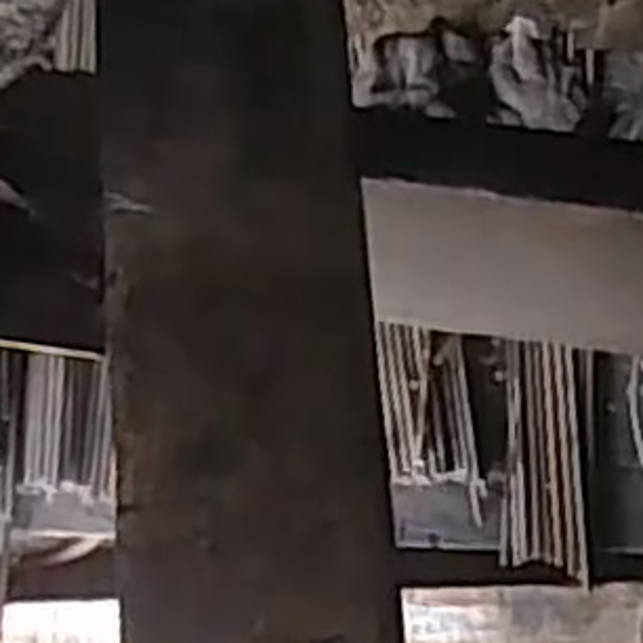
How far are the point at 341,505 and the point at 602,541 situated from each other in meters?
0.607

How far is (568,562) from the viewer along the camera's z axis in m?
0.831

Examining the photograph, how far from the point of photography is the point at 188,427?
26.0 centimetres

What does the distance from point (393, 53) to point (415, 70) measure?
0.017 meters

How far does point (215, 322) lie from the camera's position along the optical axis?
26.2 cm

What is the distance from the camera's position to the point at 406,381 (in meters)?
0.840

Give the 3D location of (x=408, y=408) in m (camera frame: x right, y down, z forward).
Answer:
(0.053, 0.052, 0.836)

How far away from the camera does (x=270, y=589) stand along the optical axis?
0.253m

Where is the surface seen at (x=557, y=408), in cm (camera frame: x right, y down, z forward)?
(14.4, 5.3, 83.6)

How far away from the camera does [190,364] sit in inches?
10.28

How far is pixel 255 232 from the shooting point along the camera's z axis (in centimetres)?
26.4

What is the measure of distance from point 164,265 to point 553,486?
60.6 cm

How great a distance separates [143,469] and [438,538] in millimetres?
606

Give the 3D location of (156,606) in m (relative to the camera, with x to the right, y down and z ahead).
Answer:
(-0.029, 0.050, 0.254)

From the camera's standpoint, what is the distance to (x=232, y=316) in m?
0.261

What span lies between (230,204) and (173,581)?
7.0cm

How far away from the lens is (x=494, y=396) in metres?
0.840
